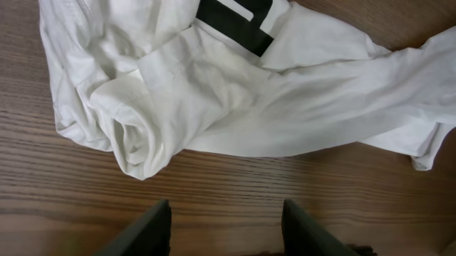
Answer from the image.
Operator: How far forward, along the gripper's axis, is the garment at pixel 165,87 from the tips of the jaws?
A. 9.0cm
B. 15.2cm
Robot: A. 9.0cm
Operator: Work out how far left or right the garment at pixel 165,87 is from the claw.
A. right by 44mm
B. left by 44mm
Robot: B. left by 44mm
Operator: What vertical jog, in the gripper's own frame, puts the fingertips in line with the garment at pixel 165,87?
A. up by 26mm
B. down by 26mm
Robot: A. up by 26mm
